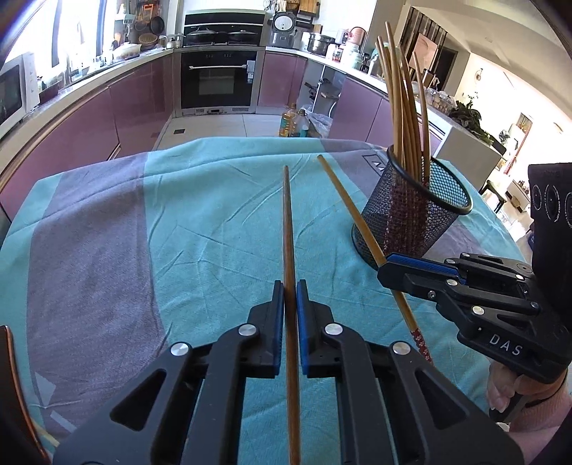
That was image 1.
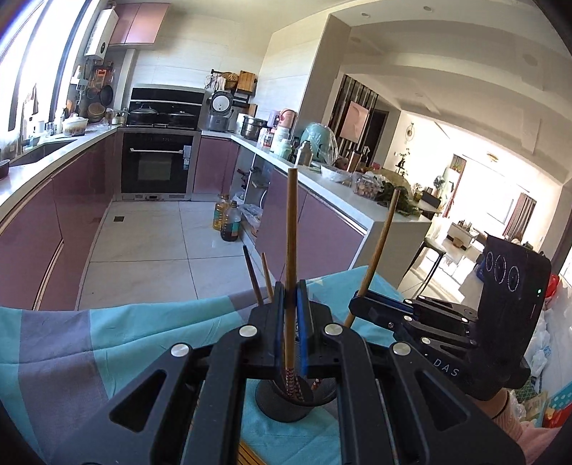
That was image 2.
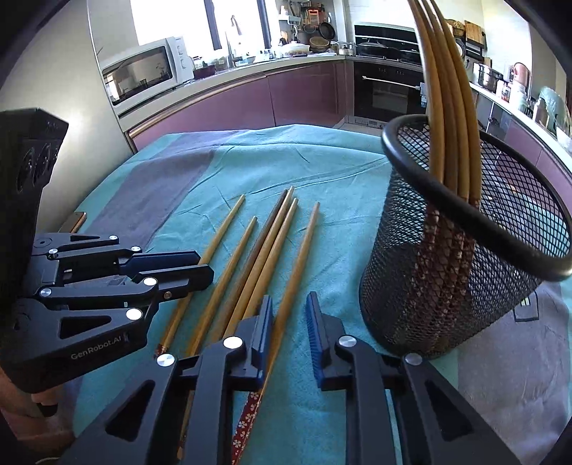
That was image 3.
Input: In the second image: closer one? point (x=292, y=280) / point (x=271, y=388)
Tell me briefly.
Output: Point (x=292, y=280) is the nearer one.
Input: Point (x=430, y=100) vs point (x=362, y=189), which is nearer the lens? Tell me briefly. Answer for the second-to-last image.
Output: Point (x=362, y=189), by the look of it.
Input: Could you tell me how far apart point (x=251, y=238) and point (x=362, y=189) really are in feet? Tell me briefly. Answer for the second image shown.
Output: Just about 3.3 feet.
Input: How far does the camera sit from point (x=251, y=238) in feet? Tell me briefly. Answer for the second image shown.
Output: It's roughly 5.7 feet from the lens.
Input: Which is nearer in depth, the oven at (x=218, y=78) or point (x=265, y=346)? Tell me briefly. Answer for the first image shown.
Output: Point (x=265, y=346), by the look of it.
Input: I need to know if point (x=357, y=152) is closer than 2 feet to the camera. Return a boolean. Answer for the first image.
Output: true
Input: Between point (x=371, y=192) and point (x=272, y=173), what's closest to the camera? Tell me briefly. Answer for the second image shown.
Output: Pretty sure it's point (x=371, y=192).
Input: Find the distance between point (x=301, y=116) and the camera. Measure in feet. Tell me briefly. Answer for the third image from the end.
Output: Roughly 5.2 feet.
